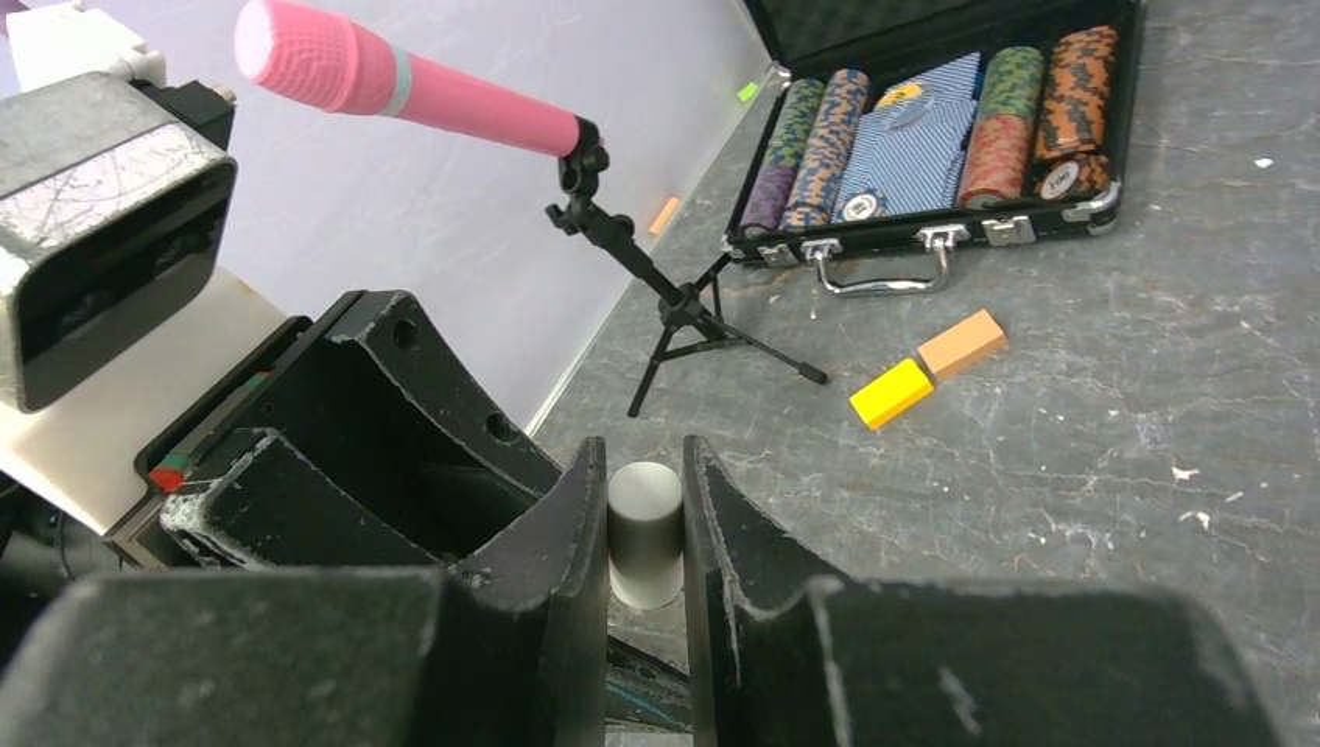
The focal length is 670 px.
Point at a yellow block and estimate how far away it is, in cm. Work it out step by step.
Location: (900, 388)
Edge pixels: (859, 415), (924, 372)
Size in the image = sqrt((924 - 859)**2 + (415 - 372)**2) = 78 px
True size ~ 5.1 cm
Depth = focal length * true size / size in the image = 670 * 5.1 / 78 = 43.8 cm
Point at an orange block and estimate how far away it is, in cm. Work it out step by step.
Location: (973, 338)
Edge pixels: (926, 367), (997, 325)
Size in the image = sqrt((997 - 926)**2 + (367 - 325)**2) = 82 px
True size ~ 5.1 cm
Depth = focal length * true size / size in the image = 670 * 5.1 / 82 = 41.7 cm
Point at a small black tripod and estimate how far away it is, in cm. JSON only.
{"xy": [607, 229], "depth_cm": 47.3}
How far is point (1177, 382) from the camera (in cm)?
36.7
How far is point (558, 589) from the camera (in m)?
0.070
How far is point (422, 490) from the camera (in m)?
0.173
